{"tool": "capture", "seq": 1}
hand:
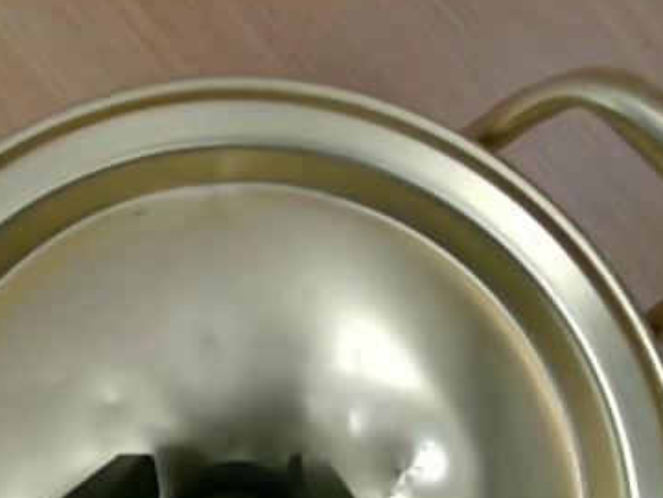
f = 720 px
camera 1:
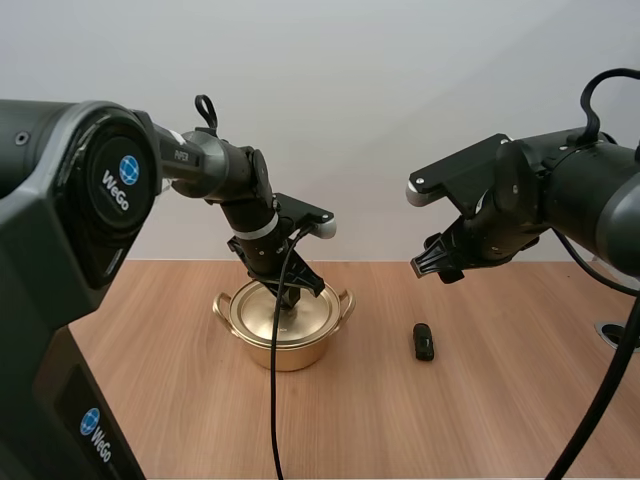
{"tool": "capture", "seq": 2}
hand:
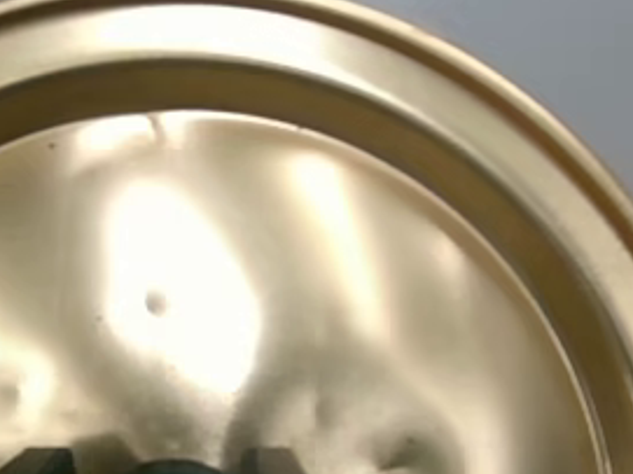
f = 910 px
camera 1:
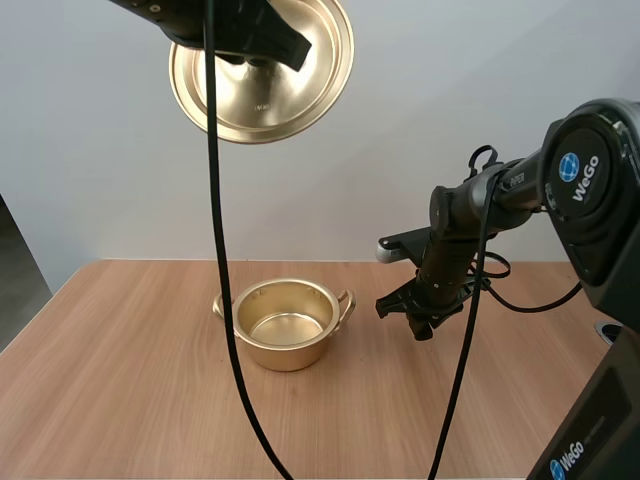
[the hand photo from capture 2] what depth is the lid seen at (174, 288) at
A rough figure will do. Approximately 0.15 m.
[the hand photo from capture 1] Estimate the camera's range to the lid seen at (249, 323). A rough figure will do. Approximately 0.14 m.
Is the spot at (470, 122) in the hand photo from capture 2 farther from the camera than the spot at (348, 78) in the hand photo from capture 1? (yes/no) No.
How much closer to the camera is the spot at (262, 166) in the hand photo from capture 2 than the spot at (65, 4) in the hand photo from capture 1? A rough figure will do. 0.07 m.
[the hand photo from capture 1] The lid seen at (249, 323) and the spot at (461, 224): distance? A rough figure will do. Approximately 0.05 m.
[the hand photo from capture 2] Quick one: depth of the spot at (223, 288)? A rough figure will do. Approximately 0.15 m.
